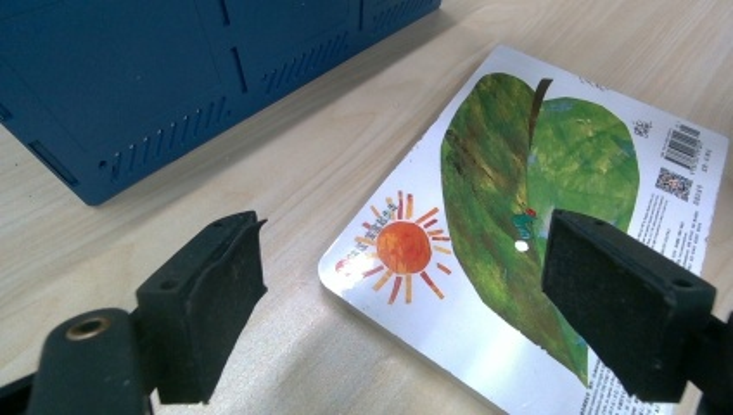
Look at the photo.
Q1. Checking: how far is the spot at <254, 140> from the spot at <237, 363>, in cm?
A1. Somewhere around 10.8 centimetres.

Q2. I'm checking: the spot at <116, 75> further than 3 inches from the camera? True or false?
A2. True

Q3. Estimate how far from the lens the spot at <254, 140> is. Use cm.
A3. About 19.2 centimetres.

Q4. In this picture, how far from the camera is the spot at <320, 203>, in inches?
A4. That's 6.9 inches.

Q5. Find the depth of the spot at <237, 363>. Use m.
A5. 0.135 metres or so.

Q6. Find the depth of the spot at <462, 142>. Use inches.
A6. It's 7.4 inches away.

